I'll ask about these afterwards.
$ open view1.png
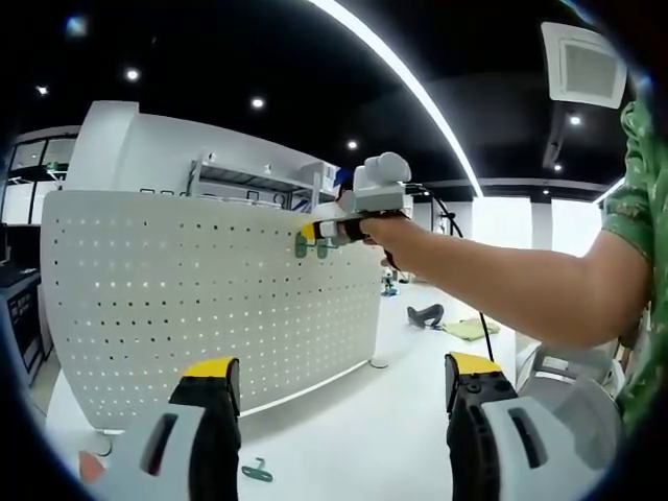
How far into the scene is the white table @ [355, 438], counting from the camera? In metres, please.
0.276
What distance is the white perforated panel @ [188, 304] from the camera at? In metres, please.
0.246
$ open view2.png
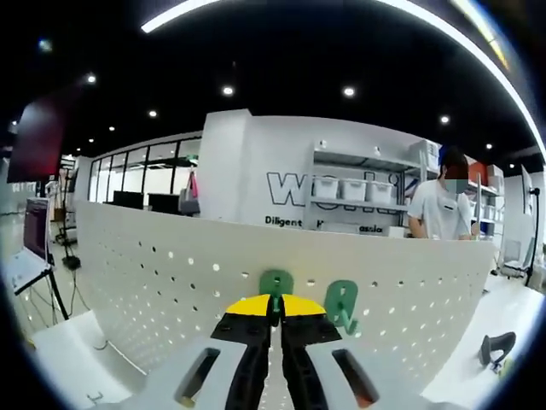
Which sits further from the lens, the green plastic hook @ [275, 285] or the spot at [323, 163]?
spot at [323, 163]
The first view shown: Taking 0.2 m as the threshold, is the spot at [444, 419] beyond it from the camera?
Yes.
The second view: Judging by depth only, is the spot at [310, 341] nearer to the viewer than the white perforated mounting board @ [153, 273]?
Yes.
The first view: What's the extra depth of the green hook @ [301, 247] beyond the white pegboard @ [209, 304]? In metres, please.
0.114
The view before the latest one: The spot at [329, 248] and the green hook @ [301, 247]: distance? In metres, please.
0.068
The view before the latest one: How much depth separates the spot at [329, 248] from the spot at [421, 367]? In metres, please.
0.093
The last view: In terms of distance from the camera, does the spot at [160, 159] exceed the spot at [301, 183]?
Yes.
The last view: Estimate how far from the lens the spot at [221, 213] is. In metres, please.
2.433
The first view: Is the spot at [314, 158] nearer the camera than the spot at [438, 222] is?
No.
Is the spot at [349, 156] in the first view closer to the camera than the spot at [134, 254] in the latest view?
No.
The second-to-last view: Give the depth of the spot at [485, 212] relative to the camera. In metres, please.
4.689
